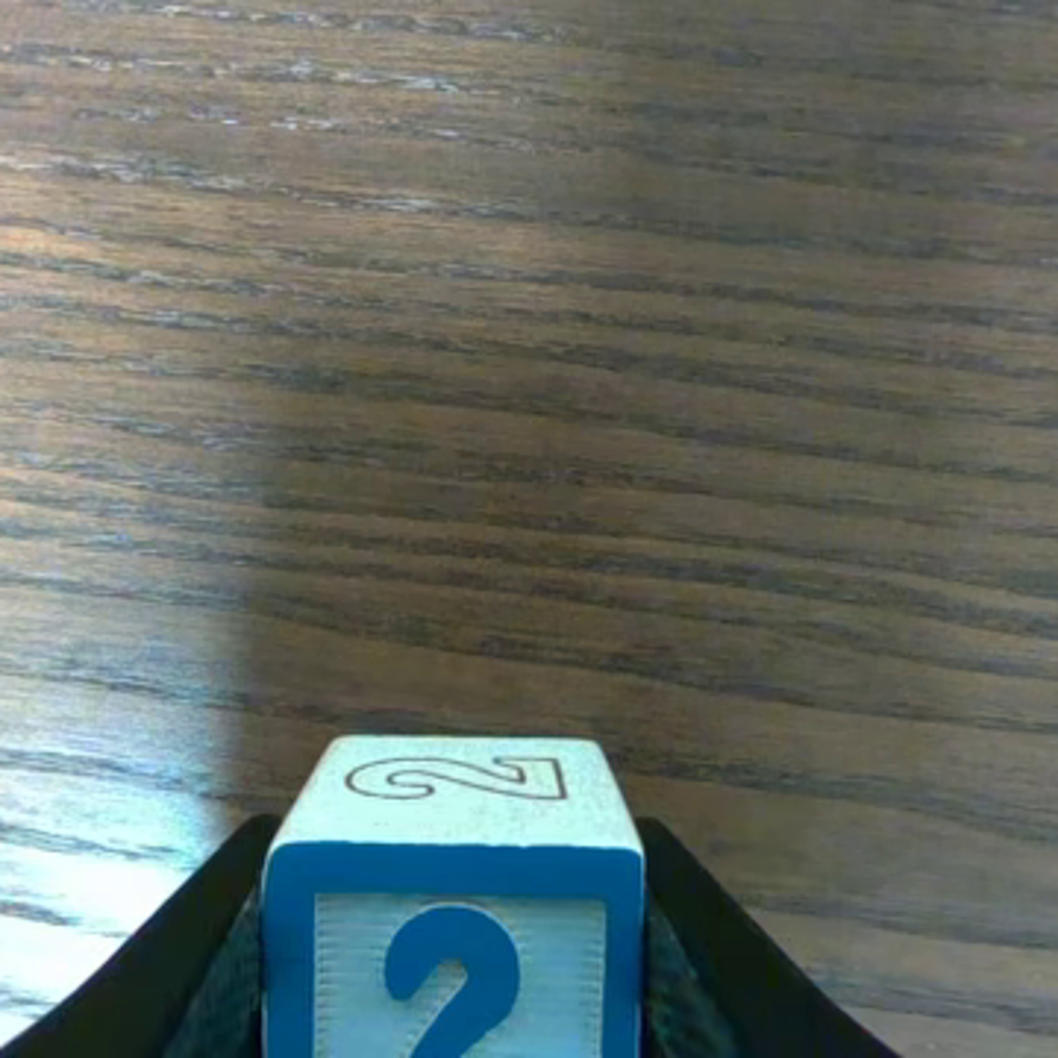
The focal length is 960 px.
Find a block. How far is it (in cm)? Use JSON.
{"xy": [454, 877], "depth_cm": 7.4}
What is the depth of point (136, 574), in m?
0.105
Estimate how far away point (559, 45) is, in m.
0.101
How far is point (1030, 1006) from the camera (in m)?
0.102
